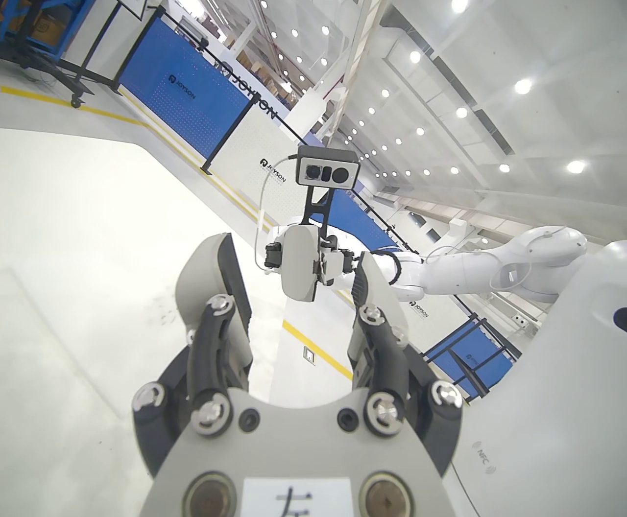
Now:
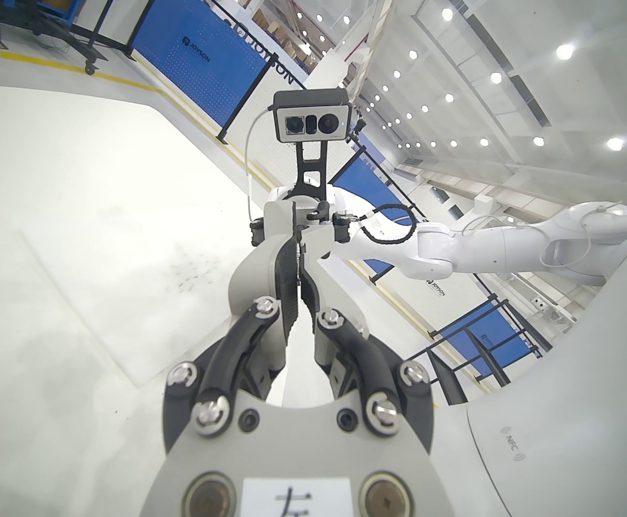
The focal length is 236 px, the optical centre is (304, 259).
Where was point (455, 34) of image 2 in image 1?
[422, 74]
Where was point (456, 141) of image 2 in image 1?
[428, 170]
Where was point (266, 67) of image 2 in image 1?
[249, 104]
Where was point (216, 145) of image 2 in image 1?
[200, 175]
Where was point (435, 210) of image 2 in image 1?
[413, 234]
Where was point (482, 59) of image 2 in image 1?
[448, 96]
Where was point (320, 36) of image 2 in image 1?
[300, 76]
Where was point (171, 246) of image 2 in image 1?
[155, 278]
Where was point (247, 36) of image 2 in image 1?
[230, 75]
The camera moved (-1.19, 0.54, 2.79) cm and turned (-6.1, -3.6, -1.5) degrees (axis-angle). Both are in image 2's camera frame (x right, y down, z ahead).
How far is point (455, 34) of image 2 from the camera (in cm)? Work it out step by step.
Match in image 1: (422, 74)
Lens distortion: too large to triangulate
Depth by eye: about 390.7 cm
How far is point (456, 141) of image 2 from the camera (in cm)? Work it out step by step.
Match in image 1: (428, 170)
Lens distortion: small
With the camera's turn undone = (428, 170) rotated by (6.1, 3.6, 1.5) degrees = (457, 140)
Disparity in x = 457 - 456 = 1 px, too small to triangulate
Depth by eye: about 640.1 cm
